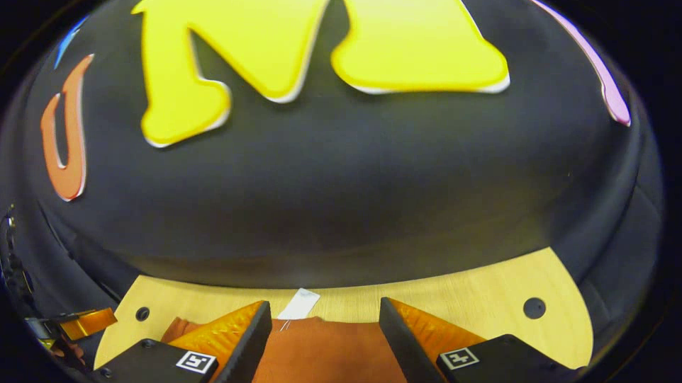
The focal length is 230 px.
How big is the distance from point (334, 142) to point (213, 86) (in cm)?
12.3

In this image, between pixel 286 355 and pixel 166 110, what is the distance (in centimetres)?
40.7

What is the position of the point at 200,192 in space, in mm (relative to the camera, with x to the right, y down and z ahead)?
(-155, -1, 220)

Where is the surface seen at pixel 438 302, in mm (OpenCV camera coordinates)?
(178, 217, 333)

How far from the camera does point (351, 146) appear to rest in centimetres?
19.2

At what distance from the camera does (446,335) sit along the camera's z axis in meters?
0.079

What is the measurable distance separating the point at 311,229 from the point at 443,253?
213mm

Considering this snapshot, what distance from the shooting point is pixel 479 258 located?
13.84 inches

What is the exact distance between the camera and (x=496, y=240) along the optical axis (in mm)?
307

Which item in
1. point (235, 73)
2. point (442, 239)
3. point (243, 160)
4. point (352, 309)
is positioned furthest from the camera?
point (352, 309)

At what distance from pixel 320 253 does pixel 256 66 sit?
256mm

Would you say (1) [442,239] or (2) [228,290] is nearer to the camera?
(1) [442,239]

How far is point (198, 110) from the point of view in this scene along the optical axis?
16.7 cm

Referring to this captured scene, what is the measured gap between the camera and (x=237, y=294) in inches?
15.81

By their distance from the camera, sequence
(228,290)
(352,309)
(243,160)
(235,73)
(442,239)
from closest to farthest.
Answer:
1. (235,73)
2. (243,160)
3. (442,239)
4. (352,309)
5. (228,290)

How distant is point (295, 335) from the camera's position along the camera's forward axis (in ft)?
0.963

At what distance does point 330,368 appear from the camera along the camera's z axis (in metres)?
0.229

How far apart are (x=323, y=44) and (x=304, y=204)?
0.173 m

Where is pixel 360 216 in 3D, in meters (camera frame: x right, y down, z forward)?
(0.021, 0.030, 0.244)

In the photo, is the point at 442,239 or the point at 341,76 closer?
the point at 341,76

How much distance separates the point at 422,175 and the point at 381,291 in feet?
0.937

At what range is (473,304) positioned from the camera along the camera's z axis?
12.18 inches

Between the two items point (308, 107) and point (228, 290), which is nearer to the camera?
point (308, 107)
